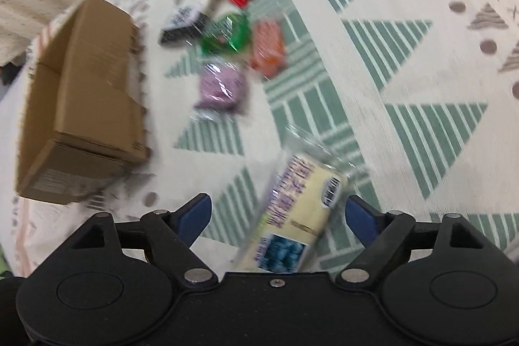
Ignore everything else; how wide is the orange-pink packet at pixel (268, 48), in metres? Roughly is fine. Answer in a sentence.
To fit around the orange-pink packet at pixel (268, 48), the fingers should spread 0.03 m.
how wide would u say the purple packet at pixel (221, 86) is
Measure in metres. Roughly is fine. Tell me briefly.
The purple packet at pixel (221, 86) is roughly 0.04 m across.
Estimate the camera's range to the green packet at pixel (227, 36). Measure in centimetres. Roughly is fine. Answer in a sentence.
The distance between the lens and the green packet at pixel (227, 36) is 22 cm.
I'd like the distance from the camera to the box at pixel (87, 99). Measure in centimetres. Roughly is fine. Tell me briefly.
The box at pixel (87, 99) sits 19 cm from the camera.
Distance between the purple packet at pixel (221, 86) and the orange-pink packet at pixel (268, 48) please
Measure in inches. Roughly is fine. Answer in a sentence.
The segment joining the purple packet at pixel (221, 86) and the orange-pink packet at pixel (268, 48) has a length of 2 in.
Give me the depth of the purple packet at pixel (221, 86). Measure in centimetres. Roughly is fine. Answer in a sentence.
The z-distance from the camera to the purple packet at pixel (221, 86) is 21 cm.
